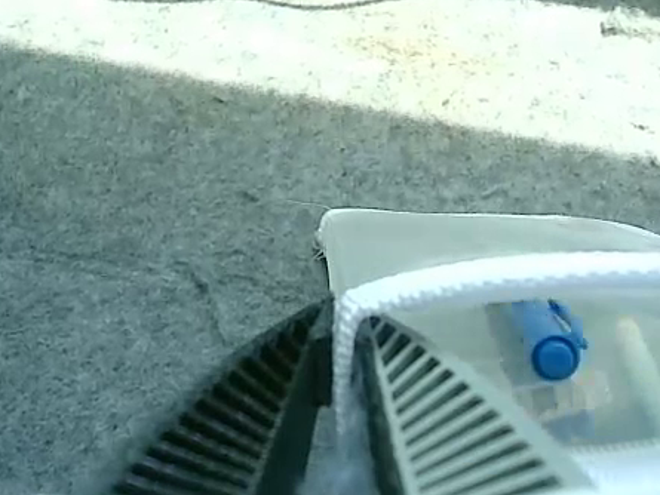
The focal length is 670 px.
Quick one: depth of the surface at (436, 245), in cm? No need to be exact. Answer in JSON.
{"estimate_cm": 31}

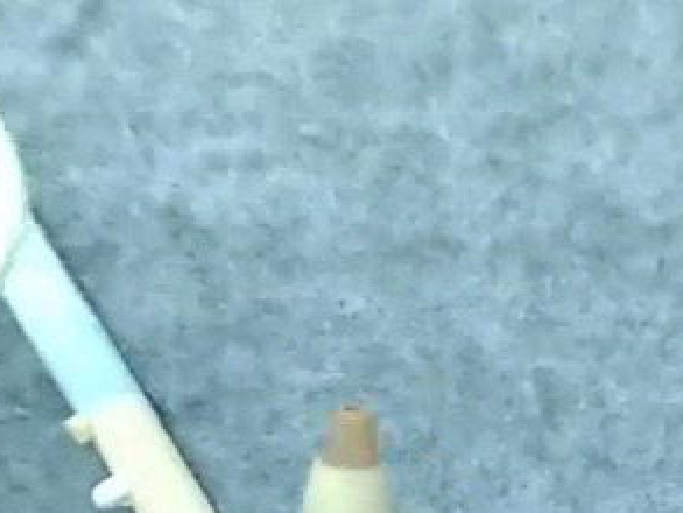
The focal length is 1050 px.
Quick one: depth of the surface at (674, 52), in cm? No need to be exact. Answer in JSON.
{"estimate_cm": 17}

